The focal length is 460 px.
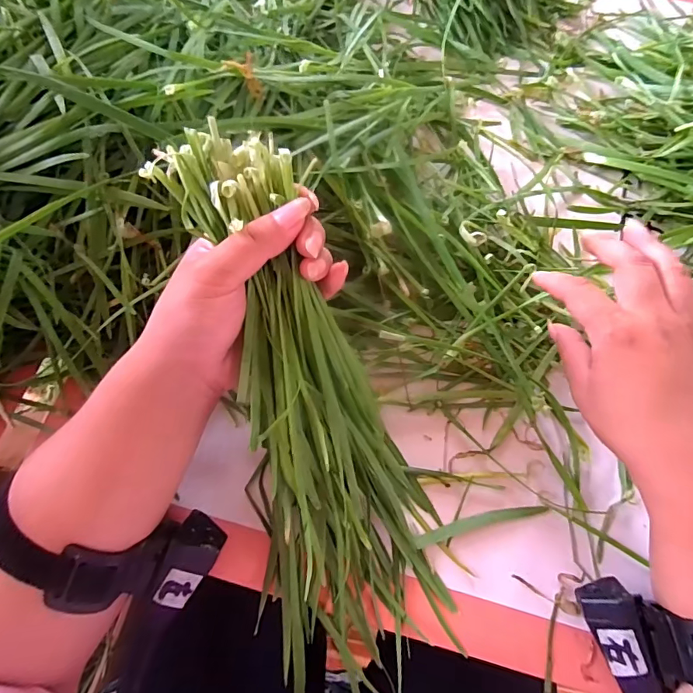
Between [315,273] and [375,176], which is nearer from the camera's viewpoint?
[315,273]

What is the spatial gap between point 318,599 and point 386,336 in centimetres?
18.5

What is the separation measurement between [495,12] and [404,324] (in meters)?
0.40

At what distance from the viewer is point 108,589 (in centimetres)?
26.6

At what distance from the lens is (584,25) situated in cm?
52.8

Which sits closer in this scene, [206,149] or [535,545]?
[206,149]

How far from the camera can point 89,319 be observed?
1.020 feet

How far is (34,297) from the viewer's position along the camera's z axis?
0.29 meters

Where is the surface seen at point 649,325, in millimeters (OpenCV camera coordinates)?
(180, -13, 265)

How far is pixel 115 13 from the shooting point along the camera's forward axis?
34.4 cm

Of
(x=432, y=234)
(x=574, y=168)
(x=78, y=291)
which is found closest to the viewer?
(x=78, y=291)

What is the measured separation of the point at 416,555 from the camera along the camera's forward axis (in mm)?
316

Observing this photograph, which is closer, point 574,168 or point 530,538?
point 530,538

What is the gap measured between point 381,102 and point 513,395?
0.899 feet

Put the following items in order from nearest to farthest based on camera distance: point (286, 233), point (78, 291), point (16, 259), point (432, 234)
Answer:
1. point (286, 233)
2. point (16, 259)
3. point (78, 291)
4. point (432, 234)

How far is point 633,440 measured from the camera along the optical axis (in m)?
0.27

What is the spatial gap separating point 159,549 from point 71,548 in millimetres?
48

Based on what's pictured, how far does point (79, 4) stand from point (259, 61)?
132 mm

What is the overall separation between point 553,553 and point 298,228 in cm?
28.1

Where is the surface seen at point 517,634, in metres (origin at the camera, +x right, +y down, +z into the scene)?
(0.114, 0.189, 0.307)

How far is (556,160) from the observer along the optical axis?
443mm

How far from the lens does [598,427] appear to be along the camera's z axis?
11.16 inches

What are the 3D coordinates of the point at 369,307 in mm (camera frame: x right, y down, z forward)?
(19, -32, 360)
